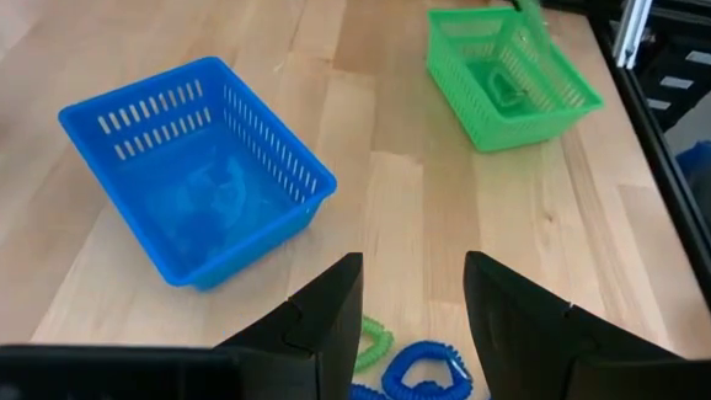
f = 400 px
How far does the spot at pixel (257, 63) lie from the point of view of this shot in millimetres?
412
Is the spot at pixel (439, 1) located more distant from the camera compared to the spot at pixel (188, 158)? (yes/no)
Yes
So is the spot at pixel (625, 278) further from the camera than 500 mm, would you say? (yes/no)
No
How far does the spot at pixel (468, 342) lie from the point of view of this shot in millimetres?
277
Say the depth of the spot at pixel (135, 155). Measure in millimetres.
316
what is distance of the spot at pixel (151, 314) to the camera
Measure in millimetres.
262
